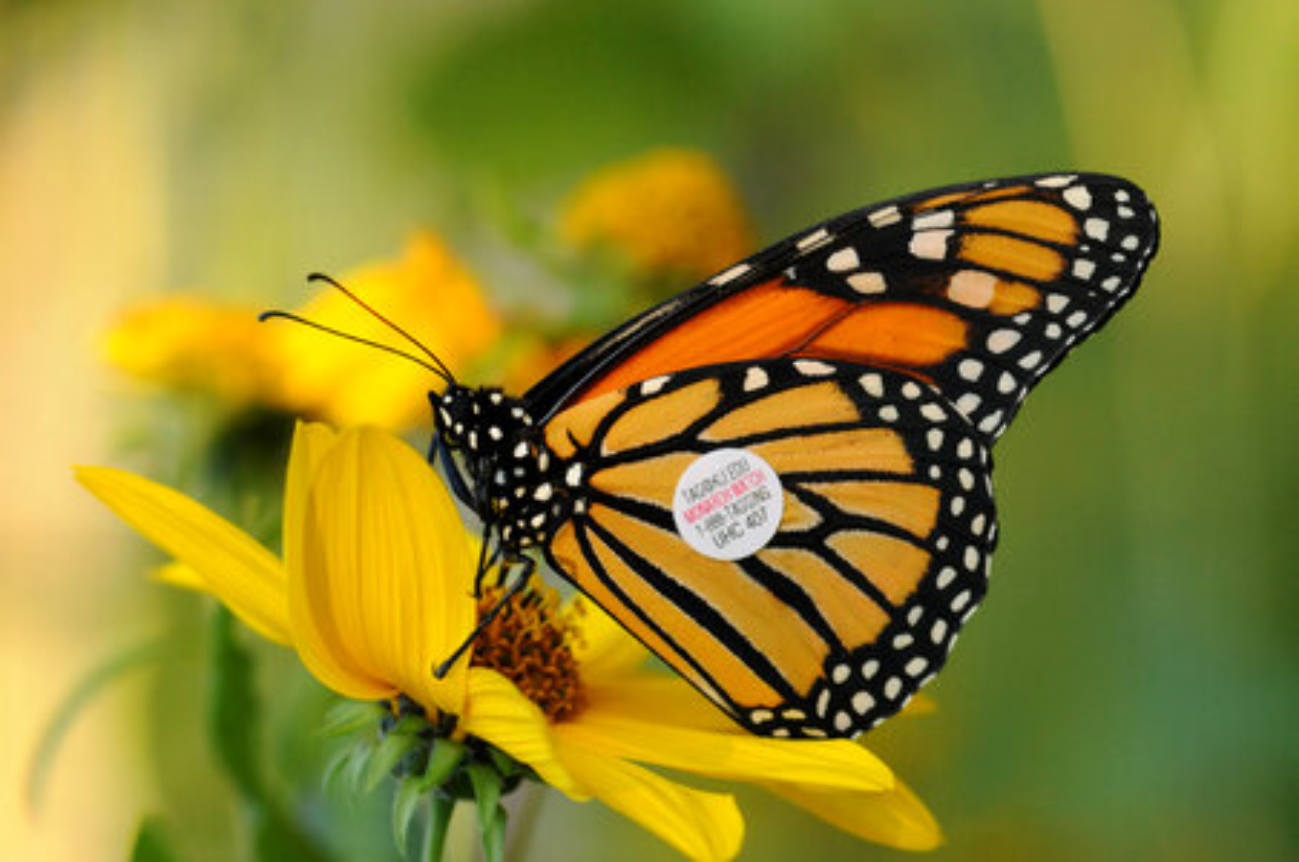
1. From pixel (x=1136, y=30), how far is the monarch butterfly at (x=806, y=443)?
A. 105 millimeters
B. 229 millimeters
A
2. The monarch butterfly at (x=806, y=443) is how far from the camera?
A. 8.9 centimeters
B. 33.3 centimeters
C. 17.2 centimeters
C
